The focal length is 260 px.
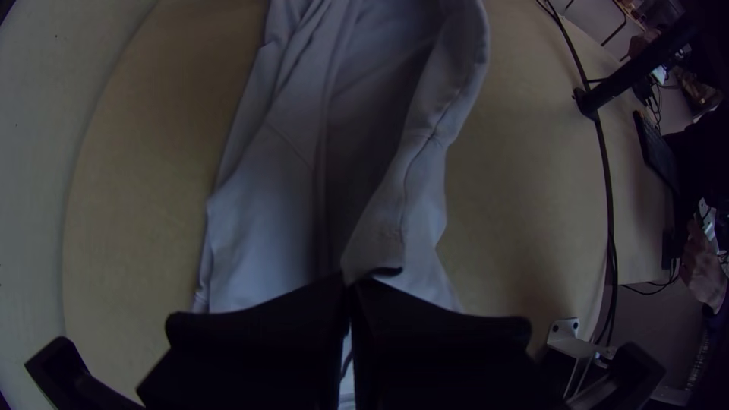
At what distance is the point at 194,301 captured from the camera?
0.676ft

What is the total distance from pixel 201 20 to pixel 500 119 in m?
0.42

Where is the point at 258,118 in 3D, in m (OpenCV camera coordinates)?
(-0.082, -0.083, 0.223)

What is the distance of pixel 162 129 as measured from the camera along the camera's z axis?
23.7 centimetres

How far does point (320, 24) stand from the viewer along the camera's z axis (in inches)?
8.87

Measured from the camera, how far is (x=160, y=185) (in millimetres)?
226

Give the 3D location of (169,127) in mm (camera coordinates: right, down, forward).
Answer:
(-202, -91, 237)

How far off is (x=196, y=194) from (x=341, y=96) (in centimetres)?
16.6

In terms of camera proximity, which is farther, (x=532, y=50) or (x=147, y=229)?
(x=532, y=50)

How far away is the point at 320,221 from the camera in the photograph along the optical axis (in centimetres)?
20.8

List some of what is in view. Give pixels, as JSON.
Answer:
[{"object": "t-shirt", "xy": [409, 174]}]

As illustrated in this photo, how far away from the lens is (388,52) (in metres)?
0.23

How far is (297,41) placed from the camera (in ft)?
0.73

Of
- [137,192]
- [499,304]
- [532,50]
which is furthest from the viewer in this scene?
[532,50]

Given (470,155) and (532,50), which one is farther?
(532,50)

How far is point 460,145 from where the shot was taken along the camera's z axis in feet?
0.74

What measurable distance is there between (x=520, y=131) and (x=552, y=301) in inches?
7.25

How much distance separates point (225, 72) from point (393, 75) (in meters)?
0.19
